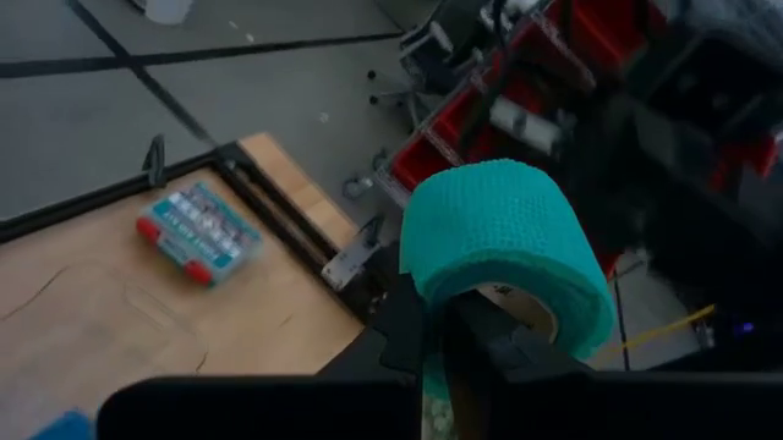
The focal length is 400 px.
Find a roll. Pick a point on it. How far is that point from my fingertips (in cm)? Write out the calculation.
Where the fingertips would meet: at (430, 292), depth ≈ 11.0 cm
Roll: at (493, 234), depth ≈ 9.0 cm
Forward = object depth - fingertip depth = 9.0 - 11.0 = -2.0 cm
Right of the fingertips ≈ 1.2 cm
Down from the fingertips ≈ -1.7 cm
Straight-line distance = sqrt(forward^2 + right^2 + down^2) = sqrt((-2.0)^2 + 1.2^2 + (-1.7)^2) = 2.9 cm
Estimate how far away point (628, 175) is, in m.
0.181
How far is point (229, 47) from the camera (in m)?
2.280
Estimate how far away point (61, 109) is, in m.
1.413
